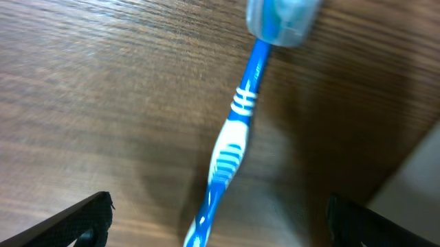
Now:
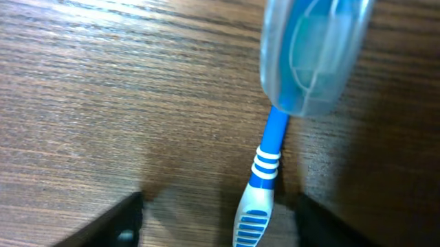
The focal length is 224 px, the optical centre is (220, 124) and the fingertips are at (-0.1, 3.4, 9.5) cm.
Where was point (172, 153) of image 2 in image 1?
[160, 90]
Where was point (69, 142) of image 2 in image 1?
[61, 71]
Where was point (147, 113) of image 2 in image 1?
[142, 47]
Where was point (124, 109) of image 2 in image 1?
[120, 42]
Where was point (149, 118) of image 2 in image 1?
[143, 53]
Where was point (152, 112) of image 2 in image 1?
[147, 47]
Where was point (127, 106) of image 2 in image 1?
[123, 38]
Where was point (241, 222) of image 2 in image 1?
[218, 157]
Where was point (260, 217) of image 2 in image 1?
[235, 151]
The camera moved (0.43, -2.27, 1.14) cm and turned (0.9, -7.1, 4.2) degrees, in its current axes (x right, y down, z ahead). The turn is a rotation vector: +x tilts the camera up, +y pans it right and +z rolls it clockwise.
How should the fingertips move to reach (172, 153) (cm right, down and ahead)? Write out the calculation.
Match in image 1: (160, 90)
Lens distortion: small
With the camera's turn undone = (160, 90) rotated by (-0.9, 7.1, -4.2) degrees = (187, 98)
Shift in y = 98 - 153 = -55 px
Pixels from centre = 98 - 124 = -26 px
Depth = (focal length * move down - pixels from centre * move ahead) / shift = (224 * (-2.27) - (-26) * 1.14) / (-55) = (-508.48 - (-29.64)) / (-55) = -478.84 / (-55) = 8.7 cm
Right of the camera = (x - centre x) * depth / focal length = (172 - 220) * 8.7 / 224 = -1.9 cm
Down from the camera = (y - centre y) * depth / focal length = (153 - 124) * 8.7 / 224 = 1.1 cm
From the fingertips = (right, down, depth) - fingertips = (-1.9, 1.1, 8.7) - (-0.1, 3.4, 9.5) = (-1.8, -2.3, -0.8) cm
Between the fingers? no
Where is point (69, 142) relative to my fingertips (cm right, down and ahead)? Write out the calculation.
Match in image 1: (61, 71)
Lens distortion: small
With the camera's turn undone = (61, 71) rotated by (-0.9, 7.1, -4.2) degrees = (97, 88)
Shift in y = 88 - 142 = -54 px
Pixels from centre = 88 - 124 = -36 px
Depth = (focal length * move down - pixels from centre * move ahead) / shift = (224 * (-2.27) - (-36) * 1.14) / (-54) = (-508.48 - (-41.04)) / (-54) = -467.44 / (-54) = 8.7 cm
Right of the camera = (x - centre x) * depth / focal length = (69 - 220) * 8.7 / 224 = -5.9 cm
Down from the camera = (y - centre y) * depth / focal length = (142 - 124) * 8.7 / 224 = 0.7 cm
From the fingertips = (right, down, depth) - fingertips = (-5.9, 0.7, 8.7) - (-0.1, 3.4, 9.5) = (-5.8, -2.7, -0.8) cm
Between the fingers? no
